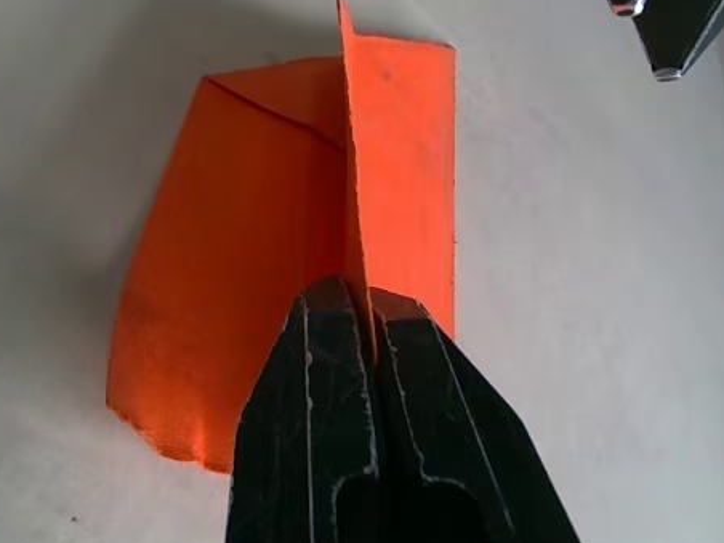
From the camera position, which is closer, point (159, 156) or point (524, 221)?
point (159, 156)

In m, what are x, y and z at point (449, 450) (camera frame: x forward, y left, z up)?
(0.063, -0.008, -0.017)

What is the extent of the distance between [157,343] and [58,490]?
2.7 cm

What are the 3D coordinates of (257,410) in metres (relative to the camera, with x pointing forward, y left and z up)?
(0.068, 0.011, -0.015)

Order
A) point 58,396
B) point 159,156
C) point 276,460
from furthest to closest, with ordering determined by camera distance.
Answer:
point 159,156
point 58,396
point 276,460

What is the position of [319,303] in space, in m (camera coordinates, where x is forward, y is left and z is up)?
(0.091, 0.006, -0.004)

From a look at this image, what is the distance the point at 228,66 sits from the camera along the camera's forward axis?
0.422 ft

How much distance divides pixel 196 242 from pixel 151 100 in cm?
2.9

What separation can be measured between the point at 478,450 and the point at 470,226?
4.30 inches

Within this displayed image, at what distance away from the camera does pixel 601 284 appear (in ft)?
0.676

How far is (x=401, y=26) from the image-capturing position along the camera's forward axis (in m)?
0.173

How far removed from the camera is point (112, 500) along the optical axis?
9.3cm

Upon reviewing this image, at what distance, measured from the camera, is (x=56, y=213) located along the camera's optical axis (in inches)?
3.77

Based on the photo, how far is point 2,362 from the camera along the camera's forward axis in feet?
0.282

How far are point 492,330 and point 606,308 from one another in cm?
6.0

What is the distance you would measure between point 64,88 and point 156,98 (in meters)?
0.018

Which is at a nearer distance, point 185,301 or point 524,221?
point 185,301

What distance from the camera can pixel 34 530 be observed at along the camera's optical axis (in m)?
0.084

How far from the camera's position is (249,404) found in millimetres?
69

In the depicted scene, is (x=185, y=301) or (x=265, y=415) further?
(x=185, y=301)

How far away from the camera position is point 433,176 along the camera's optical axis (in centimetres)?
16.2

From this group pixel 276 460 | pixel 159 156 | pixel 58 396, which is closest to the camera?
pixel 276 460
